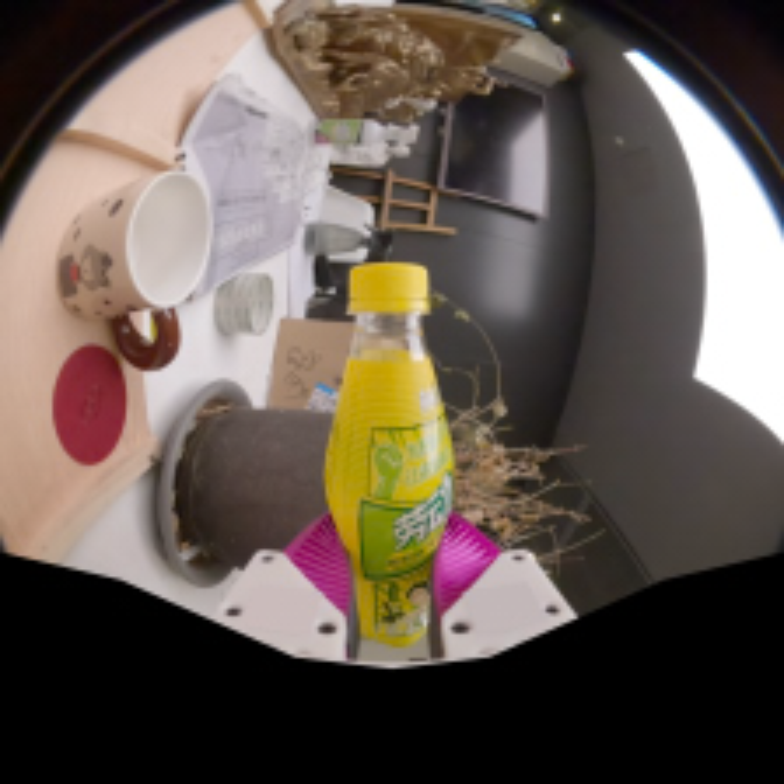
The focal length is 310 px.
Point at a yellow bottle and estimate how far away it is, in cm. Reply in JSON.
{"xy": [390, 463], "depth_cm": 10.0}
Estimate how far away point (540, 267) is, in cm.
219.3
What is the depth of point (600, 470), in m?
1.937
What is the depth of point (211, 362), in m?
0.349
